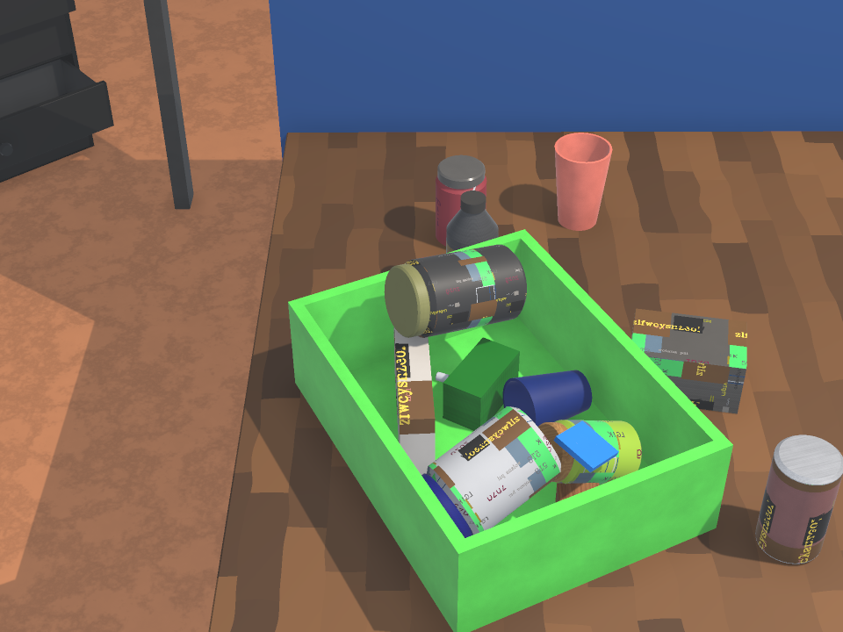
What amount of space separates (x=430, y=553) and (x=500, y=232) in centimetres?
61.5

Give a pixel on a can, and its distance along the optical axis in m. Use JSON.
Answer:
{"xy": [799, 499], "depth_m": 1.244}

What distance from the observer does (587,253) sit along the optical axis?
1.706 m

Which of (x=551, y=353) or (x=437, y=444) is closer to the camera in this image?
(x=437, y=444)

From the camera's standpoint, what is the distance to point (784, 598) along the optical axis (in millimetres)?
1274

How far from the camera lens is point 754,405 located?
1.484 meters

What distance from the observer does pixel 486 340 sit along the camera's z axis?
1.487 meters

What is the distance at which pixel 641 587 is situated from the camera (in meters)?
1.284

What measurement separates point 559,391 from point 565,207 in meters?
0.387

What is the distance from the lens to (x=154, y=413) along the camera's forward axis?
234.6 cm

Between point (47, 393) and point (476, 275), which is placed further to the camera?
point (47, 393)

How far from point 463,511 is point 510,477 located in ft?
0.183

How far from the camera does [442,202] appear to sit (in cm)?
167.1

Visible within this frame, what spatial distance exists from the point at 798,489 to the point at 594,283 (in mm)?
487

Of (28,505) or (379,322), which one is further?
(28,505)

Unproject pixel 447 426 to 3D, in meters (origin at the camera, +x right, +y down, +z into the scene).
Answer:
(0.029, 0.122, 1.456)

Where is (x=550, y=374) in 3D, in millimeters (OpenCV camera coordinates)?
(141, 64, 1434)

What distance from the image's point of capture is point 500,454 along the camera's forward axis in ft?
4.106
